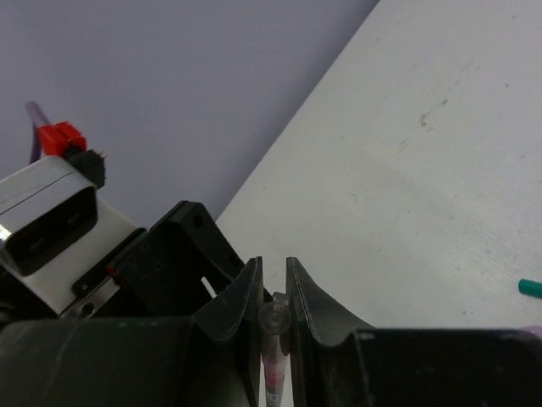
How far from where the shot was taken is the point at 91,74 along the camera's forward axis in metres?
0.56

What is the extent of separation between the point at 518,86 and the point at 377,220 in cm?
21.8

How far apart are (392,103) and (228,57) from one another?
0.33 meters

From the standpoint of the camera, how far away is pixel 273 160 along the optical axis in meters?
0.68

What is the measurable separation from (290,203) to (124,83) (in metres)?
0.36

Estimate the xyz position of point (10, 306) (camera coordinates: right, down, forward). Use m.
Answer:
(-0.156, 0.057, 0.192)

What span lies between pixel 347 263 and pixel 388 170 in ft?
0.45

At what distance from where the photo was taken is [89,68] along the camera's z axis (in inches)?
21.77

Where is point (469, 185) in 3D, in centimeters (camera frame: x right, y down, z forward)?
(21.1, -2.6, 36.3)

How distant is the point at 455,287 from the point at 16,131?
68.7cm

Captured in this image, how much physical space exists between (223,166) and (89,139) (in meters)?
0.26

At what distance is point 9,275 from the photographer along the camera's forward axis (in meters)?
0.18

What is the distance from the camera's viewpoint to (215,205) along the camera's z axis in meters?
0.77

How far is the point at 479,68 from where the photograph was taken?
0.42m

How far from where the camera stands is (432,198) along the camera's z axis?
0.39m

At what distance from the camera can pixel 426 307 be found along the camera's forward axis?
339mm

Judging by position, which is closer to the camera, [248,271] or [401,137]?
[248,271]

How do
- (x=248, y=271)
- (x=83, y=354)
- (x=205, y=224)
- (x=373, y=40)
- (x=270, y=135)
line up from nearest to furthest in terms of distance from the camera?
(x=83, y=354), (x=248, y=271), (x=205, y=224), (x=373, y=40), (x=270, y=135)

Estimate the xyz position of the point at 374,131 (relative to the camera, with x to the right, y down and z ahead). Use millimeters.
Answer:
(147, -117, 505)

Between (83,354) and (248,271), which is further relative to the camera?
(248,271)

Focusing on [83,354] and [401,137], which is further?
[401,137]

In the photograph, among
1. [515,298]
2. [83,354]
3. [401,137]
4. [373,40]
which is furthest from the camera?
[373,40]

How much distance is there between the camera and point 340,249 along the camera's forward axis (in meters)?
0.45
